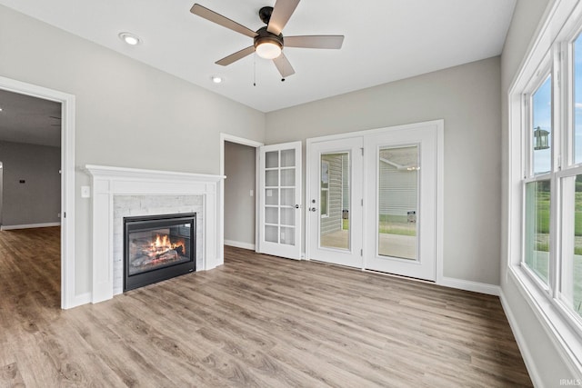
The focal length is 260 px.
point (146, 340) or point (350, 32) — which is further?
point (350, 32)

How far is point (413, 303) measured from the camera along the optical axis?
2789 mm

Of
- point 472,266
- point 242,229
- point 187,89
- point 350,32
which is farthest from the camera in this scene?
point 242,229

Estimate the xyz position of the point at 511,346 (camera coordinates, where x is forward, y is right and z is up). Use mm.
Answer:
(2006, 1690, -1171)

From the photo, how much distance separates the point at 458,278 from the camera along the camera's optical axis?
10.7 ft

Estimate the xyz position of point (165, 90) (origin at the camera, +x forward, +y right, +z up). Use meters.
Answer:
(3.54, -1.69, 1.40)

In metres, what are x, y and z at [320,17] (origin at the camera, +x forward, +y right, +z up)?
(2.43, 0.27, 1.64)

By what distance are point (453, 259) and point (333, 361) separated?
7.51 ft

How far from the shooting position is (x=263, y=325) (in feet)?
7.61

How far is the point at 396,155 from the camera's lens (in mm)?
3717

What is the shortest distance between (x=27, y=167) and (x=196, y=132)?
8.09 m

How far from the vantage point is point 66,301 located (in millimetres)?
2631

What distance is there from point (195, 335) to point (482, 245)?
3.25 meters

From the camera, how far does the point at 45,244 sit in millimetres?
5637

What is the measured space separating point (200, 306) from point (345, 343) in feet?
4.93

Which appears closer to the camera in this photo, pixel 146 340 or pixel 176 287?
pixel 146 340

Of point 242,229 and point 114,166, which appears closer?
point 114,166

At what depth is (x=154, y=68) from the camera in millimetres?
3396

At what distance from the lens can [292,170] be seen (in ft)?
15.5

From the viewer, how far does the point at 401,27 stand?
255 centimetres

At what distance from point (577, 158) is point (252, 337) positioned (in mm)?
2351

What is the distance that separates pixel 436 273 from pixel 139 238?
3827 millimetres

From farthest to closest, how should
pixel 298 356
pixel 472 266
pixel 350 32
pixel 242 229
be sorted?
pixel 242 229 → pixel 472 266 → pixel 350 32 → pixel 298 356
